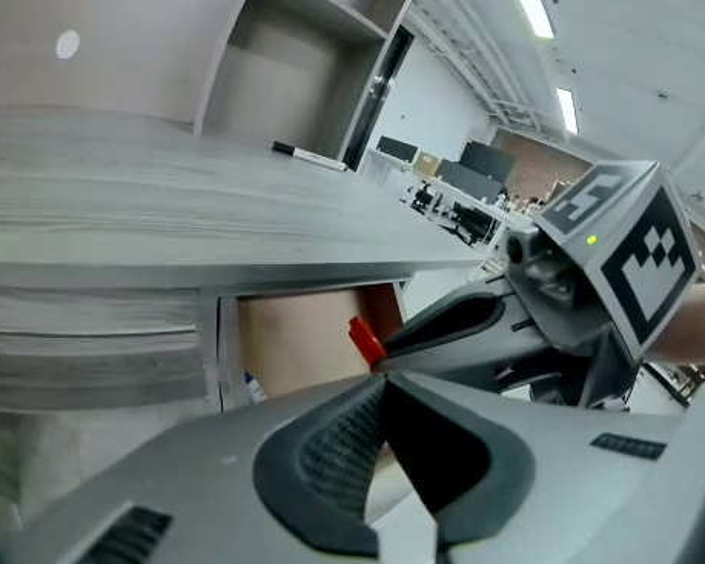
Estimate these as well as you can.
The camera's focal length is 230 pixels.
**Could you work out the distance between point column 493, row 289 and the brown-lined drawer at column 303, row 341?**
18.8 cm

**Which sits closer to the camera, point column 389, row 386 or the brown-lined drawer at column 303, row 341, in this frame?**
Point column 389, row 386

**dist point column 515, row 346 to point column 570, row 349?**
2.4 cm

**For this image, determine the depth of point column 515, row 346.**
8.8 cm

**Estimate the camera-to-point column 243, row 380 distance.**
15.0 cm

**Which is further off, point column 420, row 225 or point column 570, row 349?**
Point column 420, row 225

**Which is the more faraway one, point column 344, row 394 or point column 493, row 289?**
Point column 493, row 289

